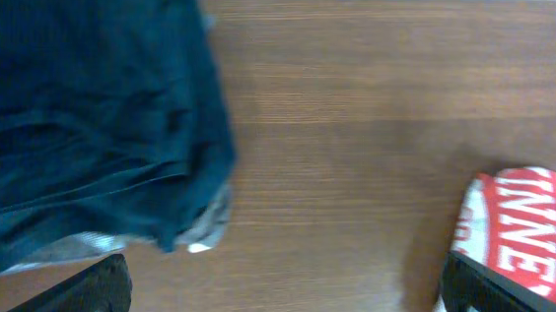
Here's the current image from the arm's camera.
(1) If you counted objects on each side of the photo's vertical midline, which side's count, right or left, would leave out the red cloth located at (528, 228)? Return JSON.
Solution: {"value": "left"}
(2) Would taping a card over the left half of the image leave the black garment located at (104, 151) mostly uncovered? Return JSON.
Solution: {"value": "no"}
